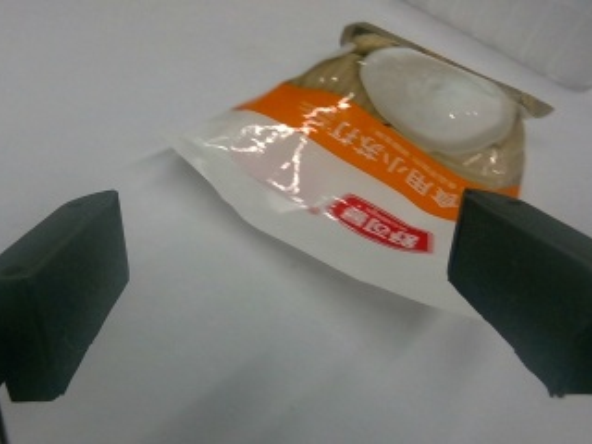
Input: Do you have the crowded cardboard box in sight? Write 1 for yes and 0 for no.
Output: 0
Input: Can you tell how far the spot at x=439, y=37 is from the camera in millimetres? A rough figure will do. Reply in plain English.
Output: Approximately 400 millimeters.
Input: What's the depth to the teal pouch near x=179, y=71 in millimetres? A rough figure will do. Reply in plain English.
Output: I can't answer that: there isn't a teal pouch in the photo.
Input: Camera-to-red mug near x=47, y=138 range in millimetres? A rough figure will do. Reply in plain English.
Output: I don't see the red mug anywhere in the frame.
